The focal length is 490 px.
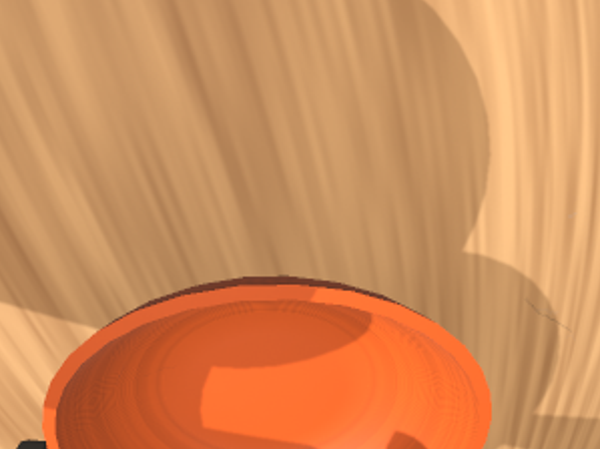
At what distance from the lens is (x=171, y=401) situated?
0.122 m

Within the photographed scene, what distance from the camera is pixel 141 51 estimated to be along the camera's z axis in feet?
0.276

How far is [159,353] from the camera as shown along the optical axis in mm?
111

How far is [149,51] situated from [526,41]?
75 millimetres

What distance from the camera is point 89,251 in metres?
0.103

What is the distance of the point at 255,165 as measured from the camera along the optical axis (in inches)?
3.83

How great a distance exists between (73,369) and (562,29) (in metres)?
0.121

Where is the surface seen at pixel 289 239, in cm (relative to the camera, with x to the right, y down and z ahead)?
(-0.2, 0.3, 10.6)

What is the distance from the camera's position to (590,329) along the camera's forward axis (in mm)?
129

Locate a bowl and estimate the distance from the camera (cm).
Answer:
(263, 413), 12.7 cm

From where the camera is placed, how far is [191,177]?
9.7 centimetres

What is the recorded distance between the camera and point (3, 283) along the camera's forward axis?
0.343 feet

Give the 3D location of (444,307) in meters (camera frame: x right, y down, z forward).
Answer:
(0.037, 0.020, 0.119)

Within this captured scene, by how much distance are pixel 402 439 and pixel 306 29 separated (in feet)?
0.350
